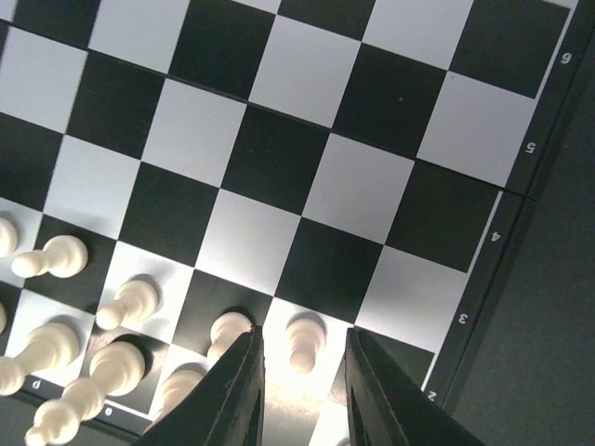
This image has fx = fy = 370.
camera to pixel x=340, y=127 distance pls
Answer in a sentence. Looking through the camera, pixel x=340, y=127 is about 12.8 centimetres away.
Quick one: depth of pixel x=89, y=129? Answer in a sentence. From the viewpoint of this photo, pixel x=89, y=129 is 13.4 centimetres away.
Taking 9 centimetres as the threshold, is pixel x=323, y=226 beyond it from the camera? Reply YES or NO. YES
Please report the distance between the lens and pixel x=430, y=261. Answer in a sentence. The camera sees pixel x=430, y=261 at a depth of 13.0 centimetres.
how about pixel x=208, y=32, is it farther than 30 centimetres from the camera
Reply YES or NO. NO
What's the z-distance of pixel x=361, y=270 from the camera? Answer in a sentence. Pixel x=361, y=270 sits 13.2 centimetres from the camera.
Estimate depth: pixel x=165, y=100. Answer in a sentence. Measured from the camera, pixel x=165, y=100 is 13.2 centimetres away.
